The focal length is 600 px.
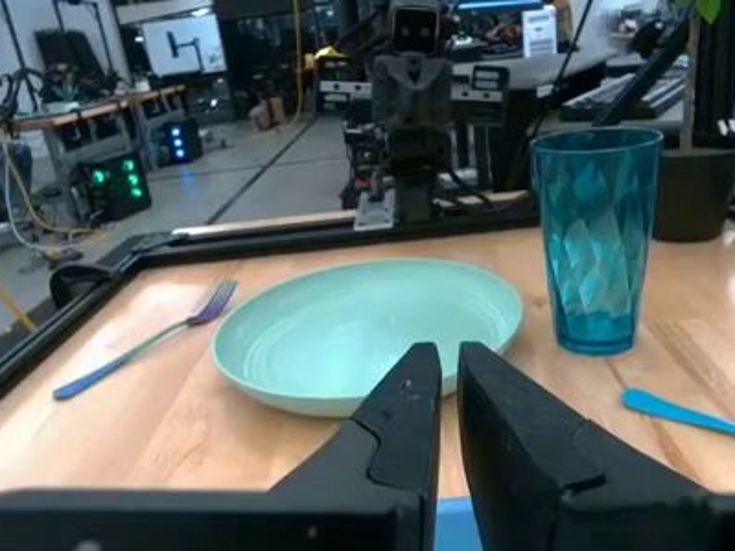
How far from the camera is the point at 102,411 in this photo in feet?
1.514

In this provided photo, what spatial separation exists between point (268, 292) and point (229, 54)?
18.731 feet

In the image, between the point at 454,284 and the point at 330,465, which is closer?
the point at 330,465

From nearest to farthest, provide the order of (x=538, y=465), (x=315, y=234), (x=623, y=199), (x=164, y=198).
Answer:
(x=538, y=465), (x=623, y=199), (x=315, y=234), (x=164, y=198)

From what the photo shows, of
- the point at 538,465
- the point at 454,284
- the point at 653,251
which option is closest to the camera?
the point at 538,465

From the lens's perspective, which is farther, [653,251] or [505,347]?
[653,251]

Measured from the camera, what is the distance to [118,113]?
5.107m

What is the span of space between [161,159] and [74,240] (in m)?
1.964

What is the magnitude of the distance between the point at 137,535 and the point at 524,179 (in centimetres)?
107.6

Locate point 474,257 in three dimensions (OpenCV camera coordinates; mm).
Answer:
(120, -21, 665)

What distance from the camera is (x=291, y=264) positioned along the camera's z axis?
716 millimetres

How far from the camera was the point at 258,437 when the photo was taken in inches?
15.83

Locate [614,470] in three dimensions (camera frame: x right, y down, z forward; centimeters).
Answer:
(2.6, 2.0, 6.1)

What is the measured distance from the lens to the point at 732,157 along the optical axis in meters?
0.576

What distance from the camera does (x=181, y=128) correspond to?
19.402 feet

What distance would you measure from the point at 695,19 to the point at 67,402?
0.680 metres

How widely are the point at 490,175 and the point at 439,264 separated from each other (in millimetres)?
552

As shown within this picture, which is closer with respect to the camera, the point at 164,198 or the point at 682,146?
the point at 682,146

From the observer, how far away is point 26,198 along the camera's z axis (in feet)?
13.063

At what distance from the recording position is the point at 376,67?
1.746 feet

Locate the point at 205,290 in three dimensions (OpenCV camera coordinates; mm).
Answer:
(-180, 16, 674)

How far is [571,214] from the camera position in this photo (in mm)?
400

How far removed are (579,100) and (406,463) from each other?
1075 millimetres
